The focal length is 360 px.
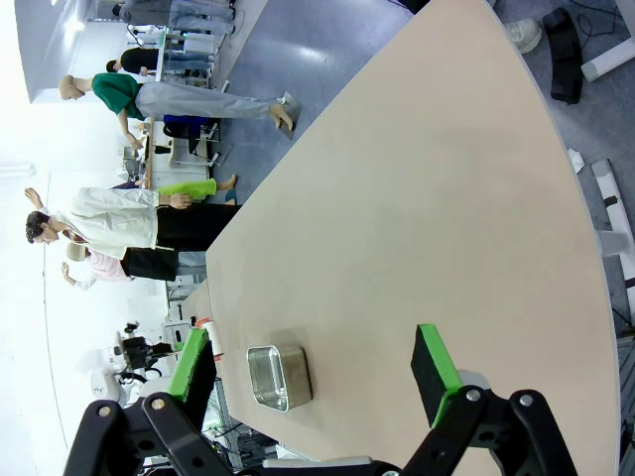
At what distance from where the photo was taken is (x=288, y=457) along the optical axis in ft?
3.370

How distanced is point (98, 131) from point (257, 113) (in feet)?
11.475

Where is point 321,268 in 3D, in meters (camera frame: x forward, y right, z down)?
(0.582, 0.006, 0.037)

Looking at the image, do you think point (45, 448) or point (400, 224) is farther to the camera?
point (45, 448)

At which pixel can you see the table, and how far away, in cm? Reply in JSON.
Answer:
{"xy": [417, 198], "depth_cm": 40.4}

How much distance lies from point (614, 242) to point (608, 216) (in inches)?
4.70

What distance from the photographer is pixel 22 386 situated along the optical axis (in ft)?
12.259

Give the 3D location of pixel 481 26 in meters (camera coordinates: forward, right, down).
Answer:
(0.303, 0.172, -0.231)

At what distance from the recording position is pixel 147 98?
217.2 centimetres

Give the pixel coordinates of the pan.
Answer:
(279, 377)

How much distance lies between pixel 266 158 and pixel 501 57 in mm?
2864

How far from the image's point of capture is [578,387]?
0.233 meters

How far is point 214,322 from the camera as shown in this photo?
46.19 inches

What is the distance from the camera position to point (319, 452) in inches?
23.46

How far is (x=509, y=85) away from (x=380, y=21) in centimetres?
166.0

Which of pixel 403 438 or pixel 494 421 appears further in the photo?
pixel 403 438

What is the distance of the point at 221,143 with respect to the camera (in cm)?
428.3

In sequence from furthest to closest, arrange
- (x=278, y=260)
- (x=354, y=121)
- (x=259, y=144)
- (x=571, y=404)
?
1. (x=259, y=144)
2. (x=278, y=260)
3. (x=354, y=121)
4. (x=571, y=404)

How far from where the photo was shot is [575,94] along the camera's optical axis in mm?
851
